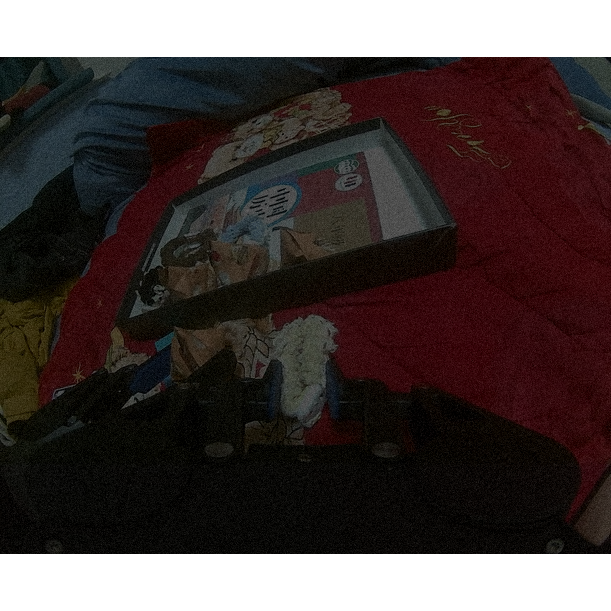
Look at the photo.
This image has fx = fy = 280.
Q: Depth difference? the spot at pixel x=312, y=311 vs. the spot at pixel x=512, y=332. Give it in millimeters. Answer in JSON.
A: {"answer_mm": 73}
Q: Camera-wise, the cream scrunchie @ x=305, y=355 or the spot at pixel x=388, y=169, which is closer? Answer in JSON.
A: {"answer": "cream scrunchie @ x=305, y=355"}
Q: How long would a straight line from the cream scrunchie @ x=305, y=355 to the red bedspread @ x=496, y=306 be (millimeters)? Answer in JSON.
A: {"answer_mm": 130}
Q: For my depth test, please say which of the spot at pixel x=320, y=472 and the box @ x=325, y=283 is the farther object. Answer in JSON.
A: {"answer": "box @ x=325, y=283"}
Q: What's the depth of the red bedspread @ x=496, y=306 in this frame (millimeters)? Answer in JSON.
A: {"answer_mm": 158}
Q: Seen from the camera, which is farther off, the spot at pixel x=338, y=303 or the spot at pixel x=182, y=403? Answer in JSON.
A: {"answer": "spot at pixel x=338, y=303"}
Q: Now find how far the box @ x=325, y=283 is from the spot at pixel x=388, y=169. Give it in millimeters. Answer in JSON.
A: {"answer_mm": 166}
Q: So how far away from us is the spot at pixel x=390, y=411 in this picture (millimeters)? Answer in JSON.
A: {"answer_mm": 72}
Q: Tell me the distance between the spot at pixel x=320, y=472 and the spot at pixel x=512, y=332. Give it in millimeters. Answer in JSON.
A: {"answer_mm": 160}
